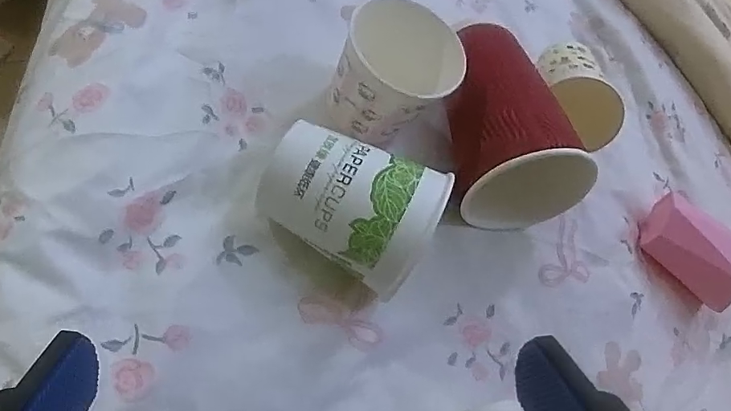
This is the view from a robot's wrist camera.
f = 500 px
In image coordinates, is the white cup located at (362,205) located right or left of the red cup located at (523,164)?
left
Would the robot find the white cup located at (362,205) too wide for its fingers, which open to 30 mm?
Yes
